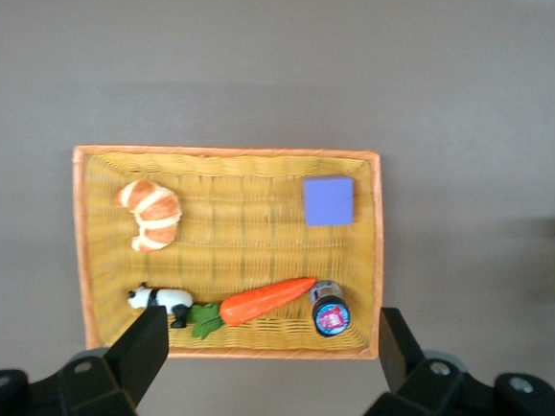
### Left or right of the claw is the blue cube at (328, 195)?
right

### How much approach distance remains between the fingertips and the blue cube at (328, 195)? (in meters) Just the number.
0.320

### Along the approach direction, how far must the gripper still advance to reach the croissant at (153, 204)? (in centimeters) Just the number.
32.4

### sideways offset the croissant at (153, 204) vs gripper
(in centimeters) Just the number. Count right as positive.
-17.7

